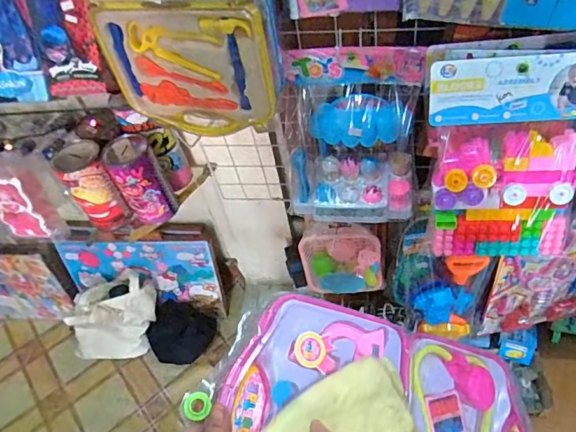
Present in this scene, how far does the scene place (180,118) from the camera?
647 millimetres

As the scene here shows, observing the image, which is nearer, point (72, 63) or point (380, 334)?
point (380, 334)

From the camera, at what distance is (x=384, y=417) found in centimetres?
38.0

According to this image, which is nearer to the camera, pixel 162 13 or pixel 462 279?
pixel 162 13

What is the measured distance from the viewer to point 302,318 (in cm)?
41.2

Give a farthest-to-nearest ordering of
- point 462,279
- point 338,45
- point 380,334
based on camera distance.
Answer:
1. point 462,279
2. point 338,45
3. point 380,334

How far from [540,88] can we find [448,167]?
0.475ft

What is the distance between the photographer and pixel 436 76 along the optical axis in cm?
53.4

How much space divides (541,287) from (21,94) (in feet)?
3.62

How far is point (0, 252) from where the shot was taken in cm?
147.3

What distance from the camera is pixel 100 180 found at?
103.3 centimetres

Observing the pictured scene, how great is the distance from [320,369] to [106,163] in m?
0.79

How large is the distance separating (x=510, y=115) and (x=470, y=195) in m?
0.11

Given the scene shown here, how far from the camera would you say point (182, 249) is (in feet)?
4.63

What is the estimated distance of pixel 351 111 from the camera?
2.350ft

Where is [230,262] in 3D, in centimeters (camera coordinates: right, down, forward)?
(-20.4, 16.6, 161.3)

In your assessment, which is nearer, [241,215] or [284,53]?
[284,53]

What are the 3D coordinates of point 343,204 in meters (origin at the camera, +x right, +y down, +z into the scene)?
(0.099, -0.020, 0.789)

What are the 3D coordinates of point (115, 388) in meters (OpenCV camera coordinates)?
(-0.554, 0.557, 1.478)

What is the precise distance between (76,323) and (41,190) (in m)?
0.65

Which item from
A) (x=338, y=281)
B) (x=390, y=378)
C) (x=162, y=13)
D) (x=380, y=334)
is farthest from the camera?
(x=338, y=281)

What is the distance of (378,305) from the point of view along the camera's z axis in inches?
46.91

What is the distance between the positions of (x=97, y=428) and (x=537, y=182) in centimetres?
142.5
